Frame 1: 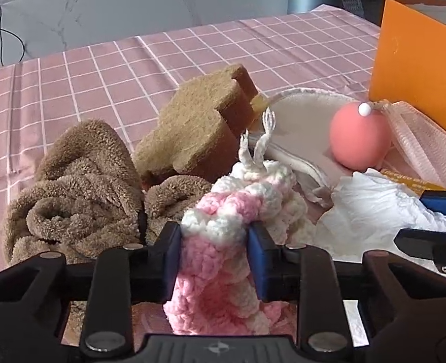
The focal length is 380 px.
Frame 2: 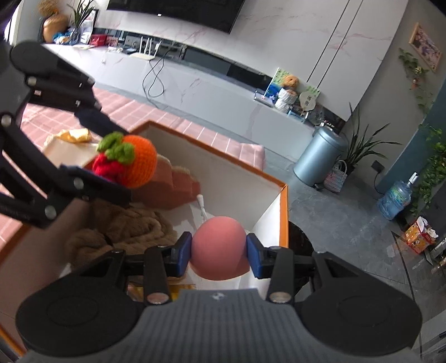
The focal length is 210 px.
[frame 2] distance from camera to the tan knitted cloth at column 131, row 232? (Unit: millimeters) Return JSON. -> {"result_mm": 211}
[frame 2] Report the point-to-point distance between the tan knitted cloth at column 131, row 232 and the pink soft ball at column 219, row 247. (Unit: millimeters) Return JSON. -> {"result_mm": 133}
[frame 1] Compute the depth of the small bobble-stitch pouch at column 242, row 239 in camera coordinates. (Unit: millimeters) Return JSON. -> {"result_mm": 137}
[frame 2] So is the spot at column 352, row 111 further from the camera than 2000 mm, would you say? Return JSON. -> {"result": false}
